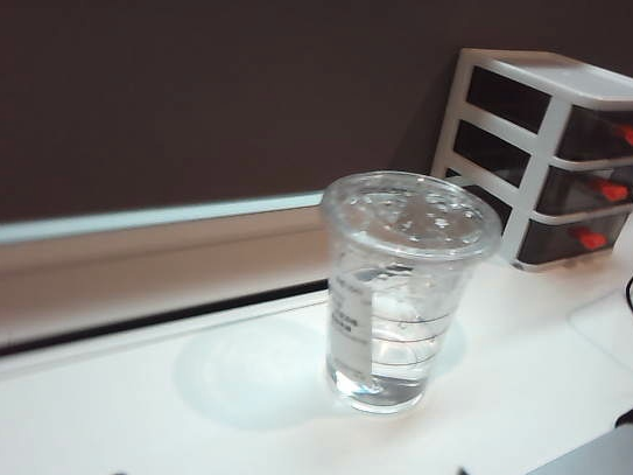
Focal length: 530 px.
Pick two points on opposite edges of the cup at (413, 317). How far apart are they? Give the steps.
Real size ≈ 13.6 cm
Opposite edges: (410, 173), (416, 402)
Apparent size = √((416 - 410)² + (402 - 173)²) = 229 px
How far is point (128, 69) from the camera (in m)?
0.385
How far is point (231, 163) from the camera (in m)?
0.467
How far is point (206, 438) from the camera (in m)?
0.287
